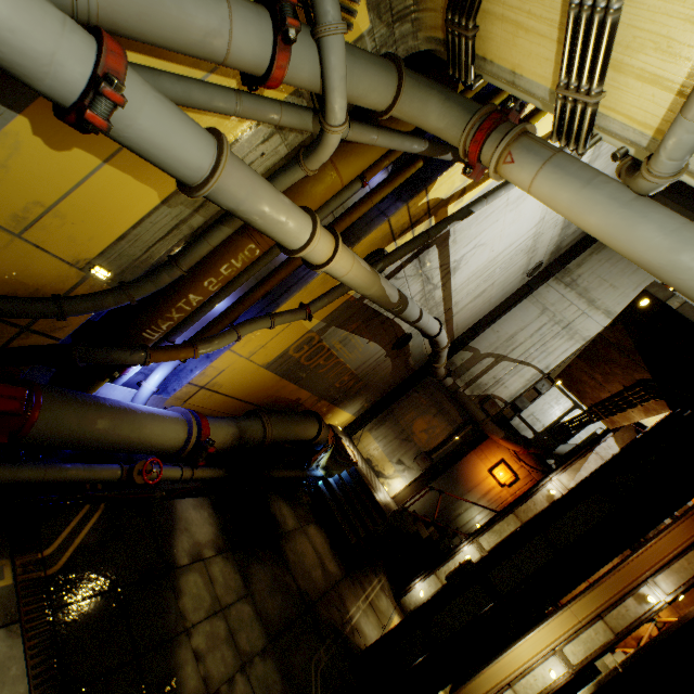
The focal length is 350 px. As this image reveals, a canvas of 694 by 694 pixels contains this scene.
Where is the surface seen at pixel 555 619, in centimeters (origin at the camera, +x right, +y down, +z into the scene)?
(561, 733, 932)

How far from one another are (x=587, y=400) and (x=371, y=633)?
8.47m

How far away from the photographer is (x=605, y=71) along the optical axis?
9.52ft

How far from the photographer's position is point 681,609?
10547 millimetres

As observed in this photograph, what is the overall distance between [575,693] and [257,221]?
15.9 m

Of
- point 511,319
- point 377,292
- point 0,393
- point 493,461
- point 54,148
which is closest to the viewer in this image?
point 54,148

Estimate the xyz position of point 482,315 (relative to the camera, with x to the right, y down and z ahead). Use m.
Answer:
(5.77, -1.37, 14.82)

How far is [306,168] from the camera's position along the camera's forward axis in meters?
4.34

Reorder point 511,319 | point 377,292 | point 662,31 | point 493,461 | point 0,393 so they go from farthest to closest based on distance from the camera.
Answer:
point 511,319
point 493,461
point 377,292
point 0,393
point 662,31

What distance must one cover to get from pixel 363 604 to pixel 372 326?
7.15m

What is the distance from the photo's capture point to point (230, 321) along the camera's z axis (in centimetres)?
637

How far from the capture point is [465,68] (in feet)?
13.5

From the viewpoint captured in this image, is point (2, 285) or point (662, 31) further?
point (2, 285)

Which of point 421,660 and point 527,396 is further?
point 527,396

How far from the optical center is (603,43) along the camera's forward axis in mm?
2744

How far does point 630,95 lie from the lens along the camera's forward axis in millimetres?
2973

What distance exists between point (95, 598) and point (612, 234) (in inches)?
260

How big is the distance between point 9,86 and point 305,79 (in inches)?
97.1

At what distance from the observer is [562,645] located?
29.9ft

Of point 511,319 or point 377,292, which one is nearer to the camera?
point 377,292

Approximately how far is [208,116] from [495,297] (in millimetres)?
12784

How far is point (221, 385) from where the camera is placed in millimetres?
7629

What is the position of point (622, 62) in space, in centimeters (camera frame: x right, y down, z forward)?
(227, -234, 286)
